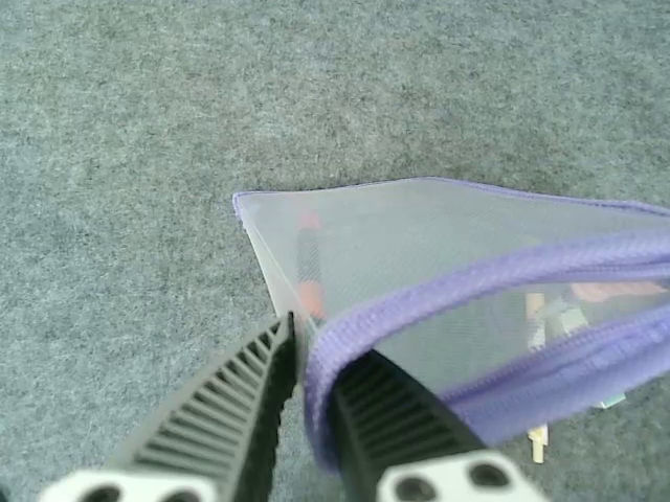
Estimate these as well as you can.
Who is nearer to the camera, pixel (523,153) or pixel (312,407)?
Pixel (312,407)
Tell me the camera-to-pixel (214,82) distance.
290 mm
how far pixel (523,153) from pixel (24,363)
316 mm
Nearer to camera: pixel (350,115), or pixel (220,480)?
Pixel (220,480)
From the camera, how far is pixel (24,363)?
257 mm
